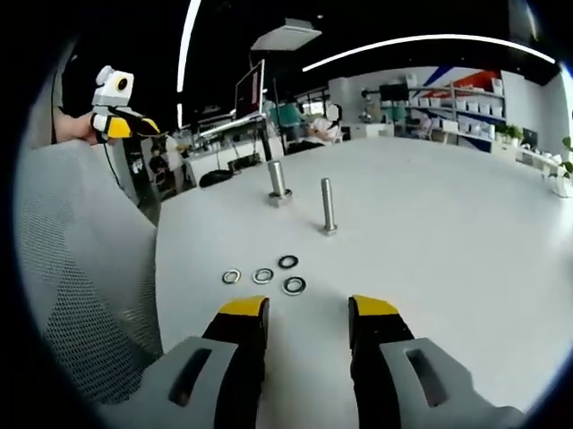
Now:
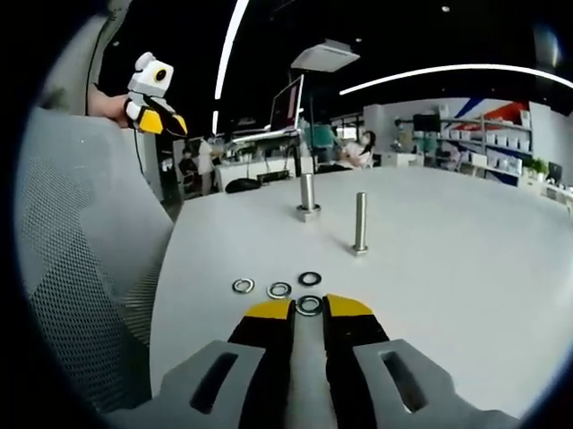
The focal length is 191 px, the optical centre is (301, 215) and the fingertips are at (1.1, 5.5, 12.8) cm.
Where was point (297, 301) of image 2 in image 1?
[280, 284]
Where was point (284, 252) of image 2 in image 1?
[262, 240]
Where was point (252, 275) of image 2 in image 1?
[238, 266]
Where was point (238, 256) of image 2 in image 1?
[221, 250]
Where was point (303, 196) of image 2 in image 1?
[274, 183]
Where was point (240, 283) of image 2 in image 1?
[228, 275]
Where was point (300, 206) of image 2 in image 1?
[272, 193]
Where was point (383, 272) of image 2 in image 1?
[354, 248]
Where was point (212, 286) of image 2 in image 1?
[203, 282]
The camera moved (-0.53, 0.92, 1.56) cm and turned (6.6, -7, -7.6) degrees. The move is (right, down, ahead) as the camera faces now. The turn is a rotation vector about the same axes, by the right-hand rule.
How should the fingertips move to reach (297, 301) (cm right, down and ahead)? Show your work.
Same point in image 1: (280, 284)
Lens distortion: small
Corrected for the turn = (280, 284) rotated by (-6.6, 7, 7.6) degrees = (292, 307)
Shift in y = 307 - 301 = 6 px, too small to triangulate
Estimated depth ~ 12.3 cm
Right of the camera ~ -0.3 cm
Down from the camera ~ 6.0 cm
From the fingertips = (right, down, depth) - fingertips = (-0.3, 6.0, 12.3) - (1.1, 5.5, 12.8) = (-1.4, 0.5, -0.5) cm
Between the fingers? yes
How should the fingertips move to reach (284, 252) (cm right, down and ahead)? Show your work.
Same point in image 1: (262, 240)
Lens distortion: small
Corrected for the turn = (262, 240) rotated by (-6.6, 7, 7.6) degrees = (281, 258)
Shift in y = 258 - 252 = 6 px, too small to triangulate
Estimated depth ~ 18.8 cm
Right of the camera = (x - centre x) * depth / focal length = (284 - 301) * 18.8 / 191 = -1.7 cm
Down from the camera = (y - centre y) * depth / focal length = (252 - 215) * 18.8 / 191 = 3.6 cm
From the fingertips = (right, down, depth) - fingertips = (-1.7, 3.6, 18.8) - (1.1, 5.5, 12.8) = (-2.8, -1.9, 6.0) cm
Between the fingers? no
